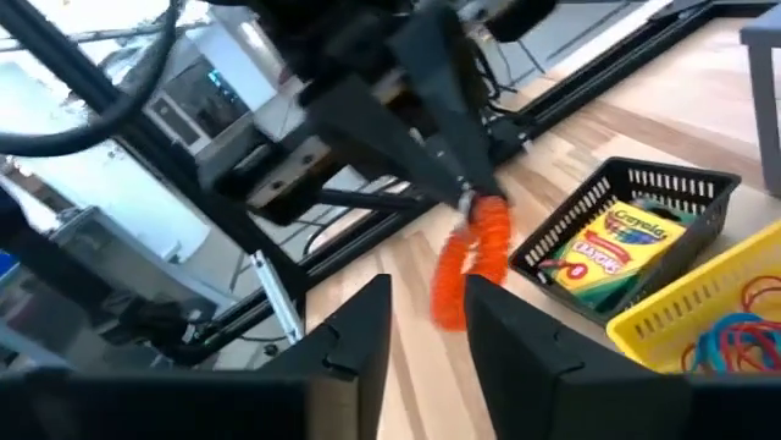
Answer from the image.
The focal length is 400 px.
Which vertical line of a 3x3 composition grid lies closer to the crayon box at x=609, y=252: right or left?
Right

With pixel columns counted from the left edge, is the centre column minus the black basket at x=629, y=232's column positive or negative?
Negative

